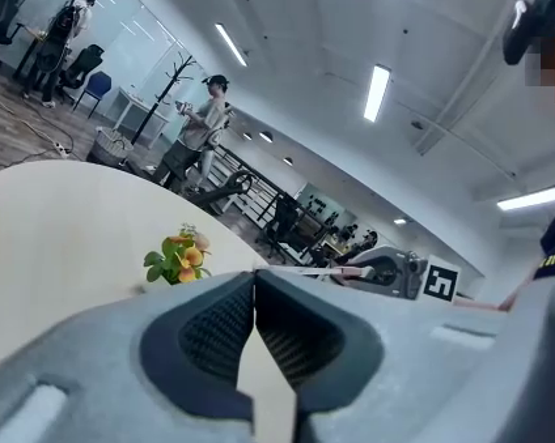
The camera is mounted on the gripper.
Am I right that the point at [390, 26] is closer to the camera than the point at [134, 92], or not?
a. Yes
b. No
a
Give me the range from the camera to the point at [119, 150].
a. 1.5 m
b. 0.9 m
a
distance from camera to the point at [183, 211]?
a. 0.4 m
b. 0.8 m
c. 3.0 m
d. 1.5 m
b
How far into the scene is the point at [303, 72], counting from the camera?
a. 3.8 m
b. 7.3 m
a
